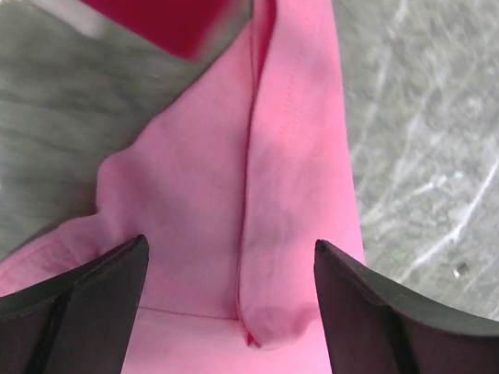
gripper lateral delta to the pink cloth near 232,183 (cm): 0.1 to the right
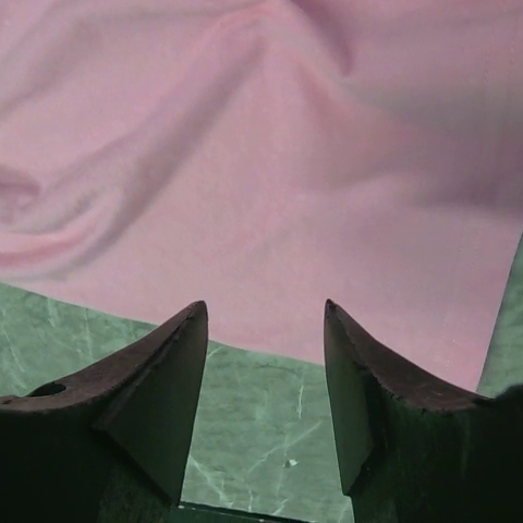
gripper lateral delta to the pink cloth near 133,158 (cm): 6.9 to the left
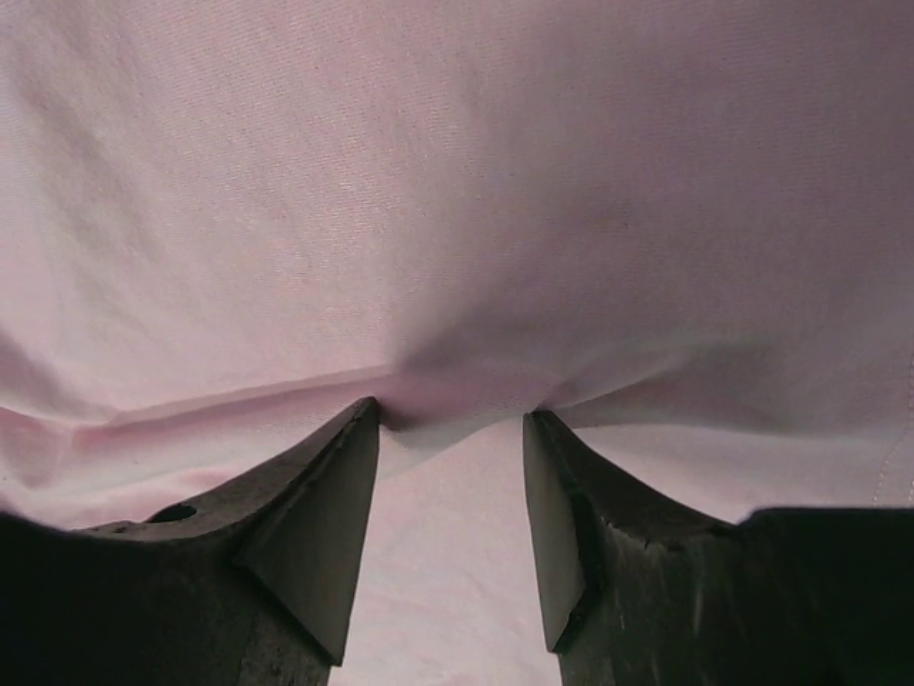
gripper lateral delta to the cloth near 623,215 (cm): 3.5 to the right
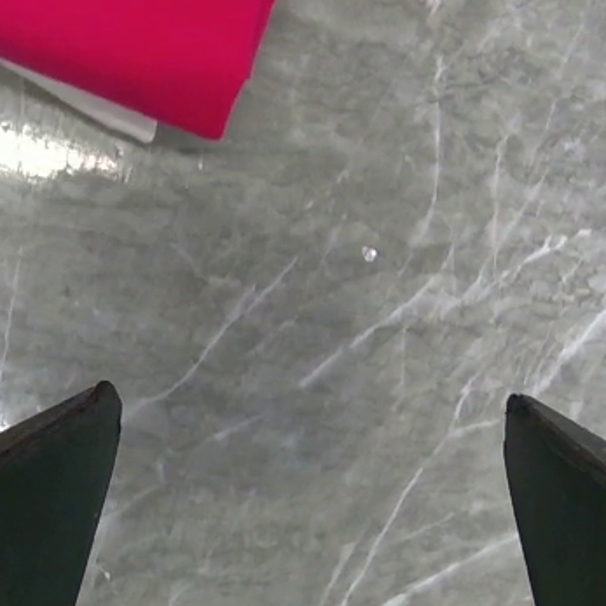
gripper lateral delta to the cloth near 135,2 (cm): 5.2 to the left
